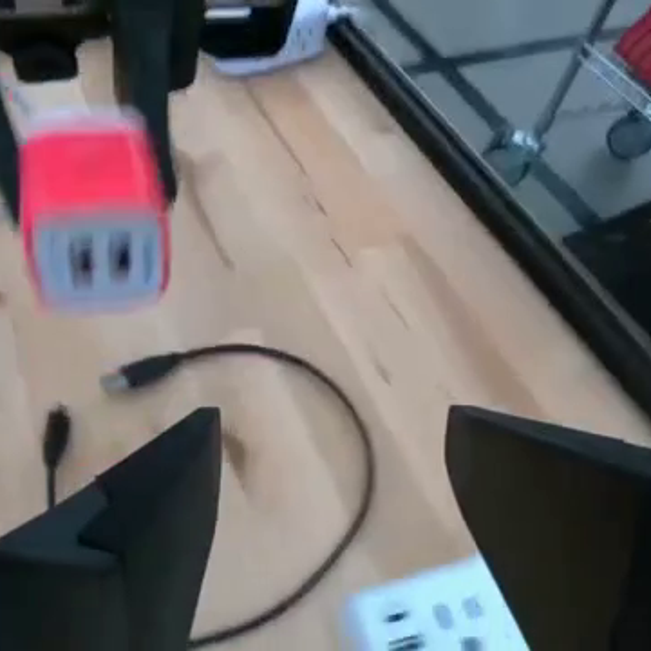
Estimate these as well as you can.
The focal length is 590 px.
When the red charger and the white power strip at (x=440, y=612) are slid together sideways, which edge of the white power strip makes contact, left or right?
Left.
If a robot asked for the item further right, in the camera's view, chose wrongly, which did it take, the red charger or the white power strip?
The red charger.
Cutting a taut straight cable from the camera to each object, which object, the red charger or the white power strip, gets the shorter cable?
The red charger.
